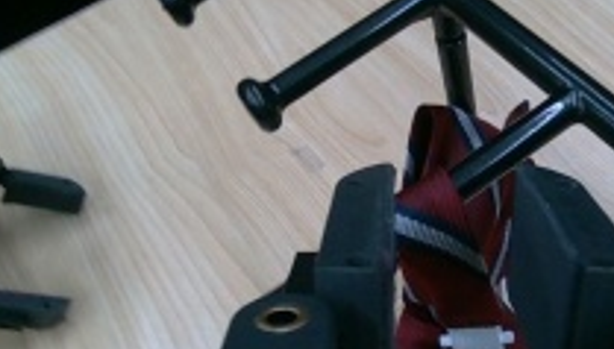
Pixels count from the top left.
camera range to the spot at <221, 171>:
0.378 m.
camera range to the spot at <107, 209>:
0.384 m.
camera range to the spot at <127, 230>:
0.372 m.
camera range to the spot at <424, 51>:
0.391 m.
camera range to the spot at <189, 77>:
0.430 m.
